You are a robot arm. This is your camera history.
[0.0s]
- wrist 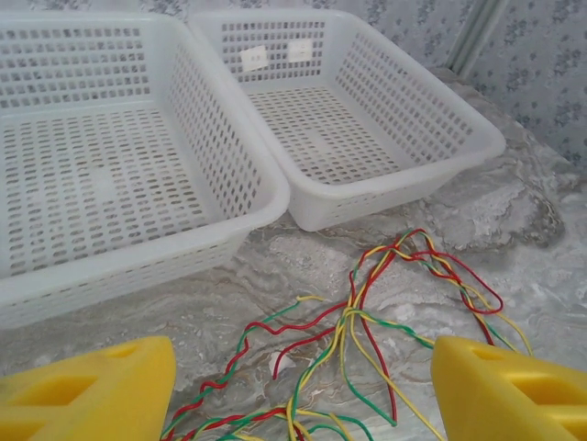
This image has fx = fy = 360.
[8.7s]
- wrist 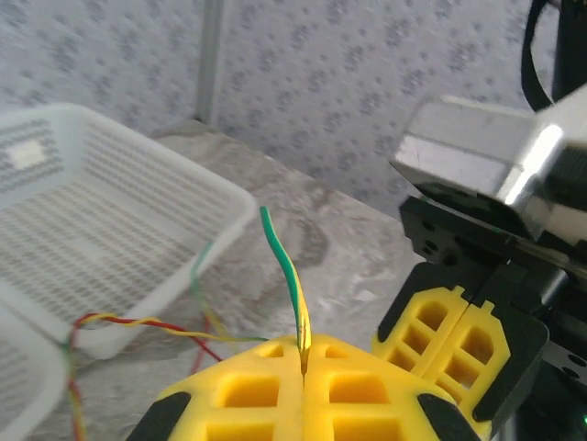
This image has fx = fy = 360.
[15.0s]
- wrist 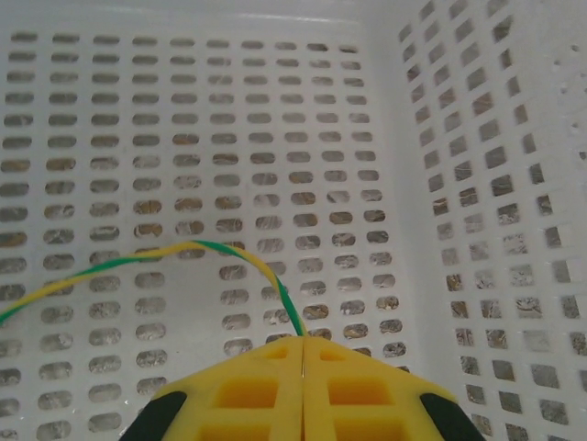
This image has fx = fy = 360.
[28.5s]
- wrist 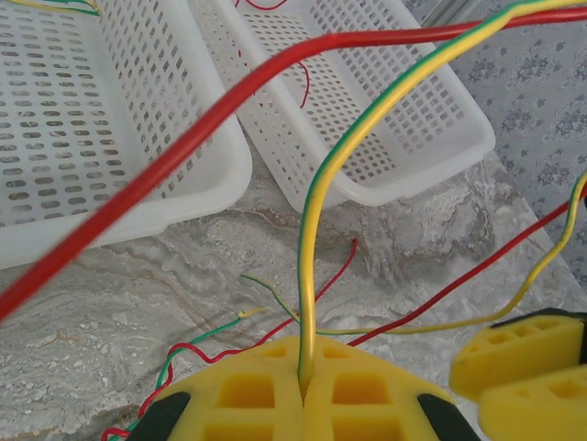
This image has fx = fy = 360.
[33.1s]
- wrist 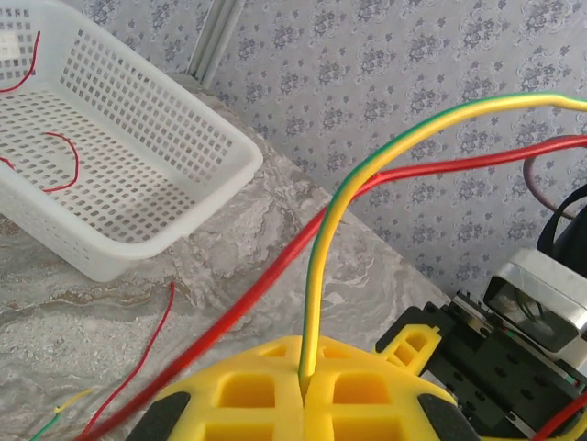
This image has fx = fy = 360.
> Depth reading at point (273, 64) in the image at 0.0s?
0.543 m
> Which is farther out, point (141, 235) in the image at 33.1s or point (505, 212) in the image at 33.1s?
Point (505, 212) in the image at 33.1s
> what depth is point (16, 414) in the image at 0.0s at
0.059 m
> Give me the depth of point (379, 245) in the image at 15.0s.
0.155 m
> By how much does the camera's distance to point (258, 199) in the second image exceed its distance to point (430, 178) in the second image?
0.532 m
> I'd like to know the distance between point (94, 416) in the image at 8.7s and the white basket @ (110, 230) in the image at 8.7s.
0.243 m
